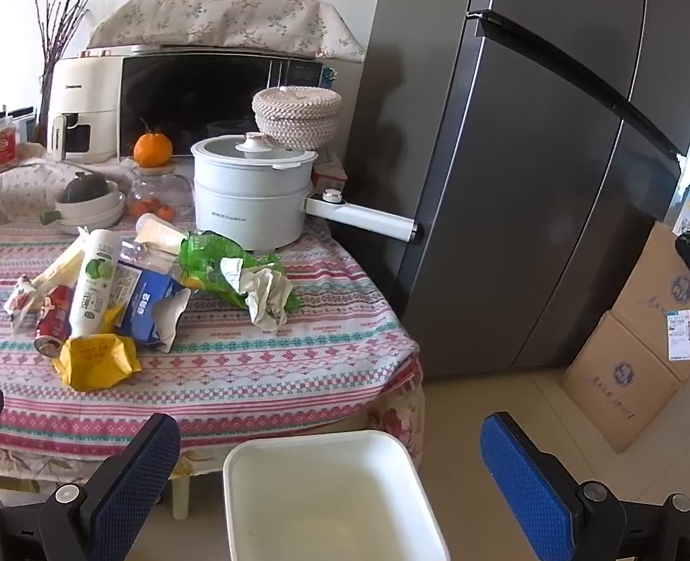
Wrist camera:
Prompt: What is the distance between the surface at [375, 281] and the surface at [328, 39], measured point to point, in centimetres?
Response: 55.3 cm

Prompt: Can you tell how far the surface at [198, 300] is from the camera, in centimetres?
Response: 50.7 cm

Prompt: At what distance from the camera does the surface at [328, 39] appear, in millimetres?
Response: 634 mm

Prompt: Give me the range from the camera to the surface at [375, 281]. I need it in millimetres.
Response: 831 mm

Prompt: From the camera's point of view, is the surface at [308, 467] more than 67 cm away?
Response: No

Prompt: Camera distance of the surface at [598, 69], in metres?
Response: 0.488 m

